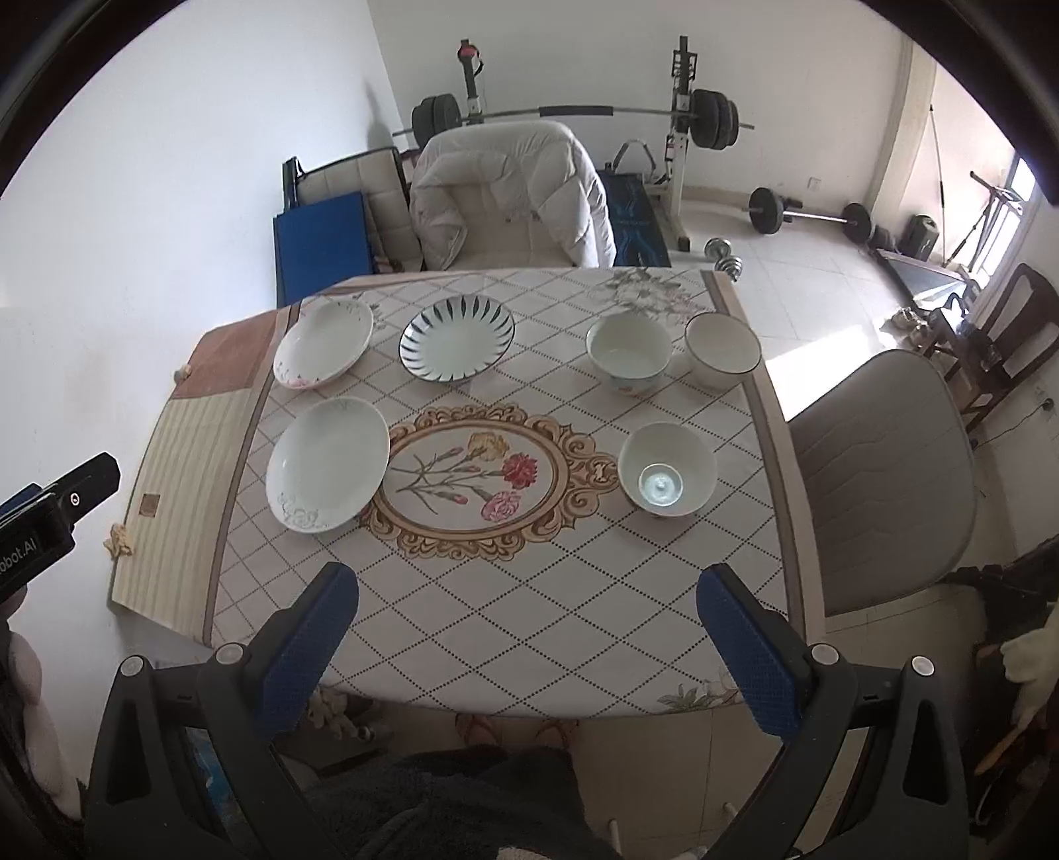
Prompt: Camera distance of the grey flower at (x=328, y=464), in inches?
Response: It's roughly 20.5 inches from the lens.

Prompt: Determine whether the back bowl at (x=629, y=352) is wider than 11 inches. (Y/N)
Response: N

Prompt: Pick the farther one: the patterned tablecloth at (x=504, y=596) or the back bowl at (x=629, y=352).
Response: The back bowl, it's more distant.

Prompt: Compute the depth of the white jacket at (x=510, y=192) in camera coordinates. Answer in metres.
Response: It's 0.952 metres away.

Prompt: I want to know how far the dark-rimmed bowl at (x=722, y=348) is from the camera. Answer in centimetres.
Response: Looks like 52.2 centimetres.

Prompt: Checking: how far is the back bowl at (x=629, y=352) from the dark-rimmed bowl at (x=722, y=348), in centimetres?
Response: Somewhere around 13.8 centimetres.

